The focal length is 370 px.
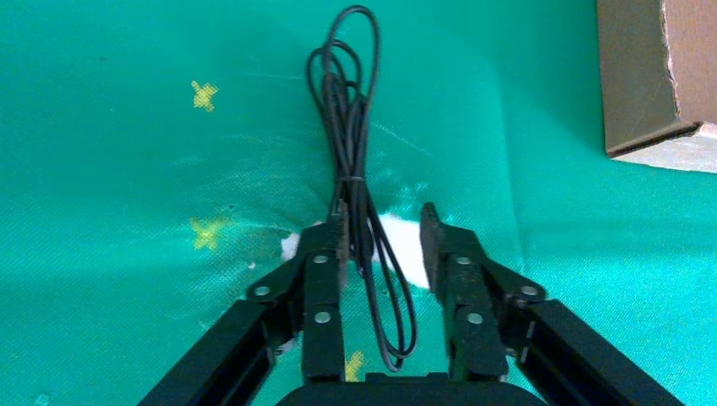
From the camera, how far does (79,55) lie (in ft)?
0.582

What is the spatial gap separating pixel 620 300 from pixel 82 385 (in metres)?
0.277

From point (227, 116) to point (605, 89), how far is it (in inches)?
8.65

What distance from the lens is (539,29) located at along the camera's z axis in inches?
8.73

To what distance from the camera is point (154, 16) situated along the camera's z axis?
0.186 meters

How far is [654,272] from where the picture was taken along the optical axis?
0.706 ft

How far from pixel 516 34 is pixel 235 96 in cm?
16.6

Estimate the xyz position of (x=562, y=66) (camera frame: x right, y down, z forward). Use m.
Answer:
(0.122, -0.085, 0.222)

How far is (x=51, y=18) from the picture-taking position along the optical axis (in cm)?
17.7

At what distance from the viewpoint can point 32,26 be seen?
6.90 inches

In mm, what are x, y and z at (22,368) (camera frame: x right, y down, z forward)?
(-148, 70, 160)

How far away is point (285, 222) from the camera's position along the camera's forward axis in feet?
0.598

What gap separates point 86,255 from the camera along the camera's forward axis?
0.170m

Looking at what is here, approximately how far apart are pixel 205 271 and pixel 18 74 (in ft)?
0.414

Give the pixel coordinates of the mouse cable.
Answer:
(351,128)
